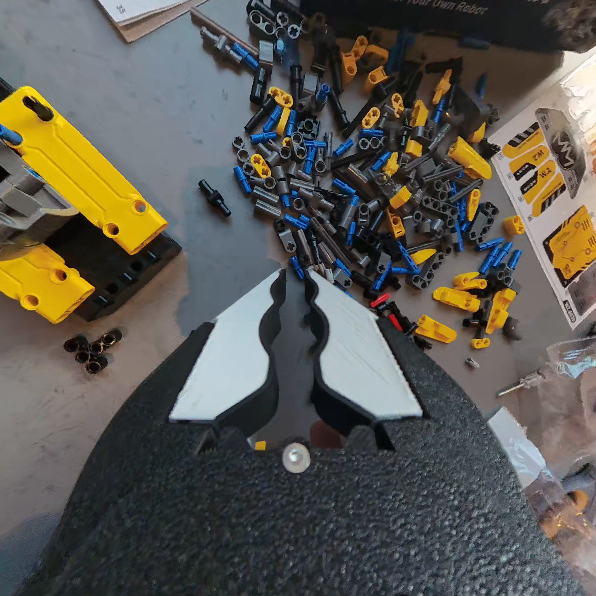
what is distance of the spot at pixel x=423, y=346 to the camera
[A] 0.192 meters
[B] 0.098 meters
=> A
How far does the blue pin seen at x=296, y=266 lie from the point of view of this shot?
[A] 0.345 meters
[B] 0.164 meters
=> B
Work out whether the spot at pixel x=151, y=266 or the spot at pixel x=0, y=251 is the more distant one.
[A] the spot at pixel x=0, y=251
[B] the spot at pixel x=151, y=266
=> B
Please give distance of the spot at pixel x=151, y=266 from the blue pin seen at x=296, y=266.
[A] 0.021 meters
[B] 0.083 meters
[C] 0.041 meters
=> B
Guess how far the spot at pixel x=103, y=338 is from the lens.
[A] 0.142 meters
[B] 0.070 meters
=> A
